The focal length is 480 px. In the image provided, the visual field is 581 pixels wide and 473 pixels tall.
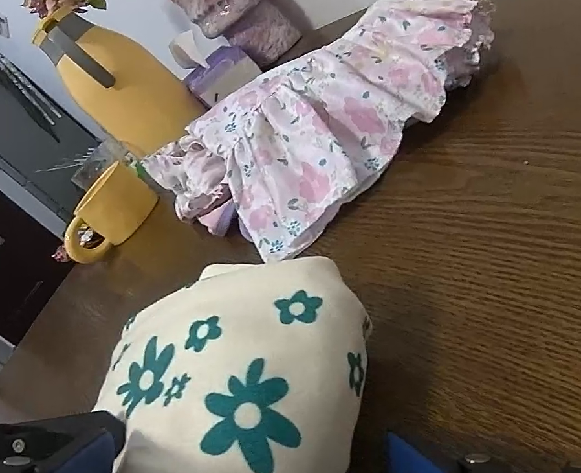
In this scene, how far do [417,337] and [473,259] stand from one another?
0.138 feet

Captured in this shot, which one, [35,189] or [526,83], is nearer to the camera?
[526,83]

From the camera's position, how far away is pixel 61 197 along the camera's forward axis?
286.5 centimetres

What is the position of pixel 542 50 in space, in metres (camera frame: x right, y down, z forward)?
(0.163, -0.126, 0.270)

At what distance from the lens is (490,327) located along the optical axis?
169 millimetres

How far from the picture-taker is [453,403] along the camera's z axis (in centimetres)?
15.6

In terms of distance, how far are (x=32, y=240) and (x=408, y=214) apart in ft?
14.807

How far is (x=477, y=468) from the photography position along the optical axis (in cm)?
8.4

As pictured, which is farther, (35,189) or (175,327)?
(35,189)

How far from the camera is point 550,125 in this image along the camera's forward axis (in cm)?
22.0

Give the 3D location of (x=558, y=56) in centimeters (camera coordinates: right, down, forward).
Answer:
(16.6, -11.8, 25.4)

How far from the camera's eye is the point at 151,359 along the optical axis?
153 mm

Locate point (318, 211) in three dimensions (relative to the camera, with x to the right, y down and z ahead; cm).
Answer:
(1.7, -1.5, 28.7)

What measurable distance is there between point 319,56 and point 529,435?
0.903 feet

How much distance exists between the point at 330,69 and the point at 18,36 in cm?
237.4

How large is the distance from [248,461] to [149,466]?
2.9 centimetres

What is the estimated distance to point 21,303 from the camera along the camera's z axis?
4021mm

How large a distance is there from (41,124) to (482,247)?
3.180m

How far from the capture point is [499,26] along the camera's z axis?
331 millimetres

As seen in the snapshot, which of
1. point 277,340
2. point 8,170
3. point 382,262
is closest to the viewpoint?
point 277,340

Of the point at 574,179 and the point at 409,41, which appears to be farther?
the point at 409,41

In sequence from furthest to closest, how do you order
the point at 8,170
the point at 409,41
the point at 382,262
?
1. the point at 8,170
2. the point at 409,41
3. the point at 382,262

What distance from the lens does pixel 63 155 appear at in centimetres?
286.4
